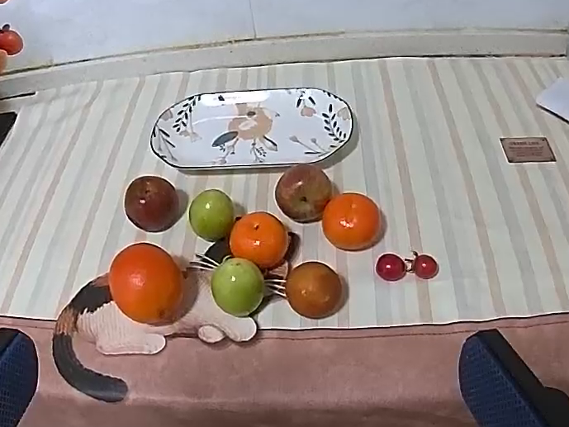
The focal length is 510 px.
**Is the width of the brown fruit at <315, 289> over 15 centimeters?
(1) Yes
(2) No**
(2)

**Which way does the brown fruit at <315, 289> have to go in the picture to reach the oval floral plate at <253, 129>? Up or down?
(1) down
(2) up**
(2)

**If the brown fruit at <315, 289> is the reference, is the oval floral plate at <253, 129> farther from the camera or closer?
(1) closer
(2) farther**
(2)

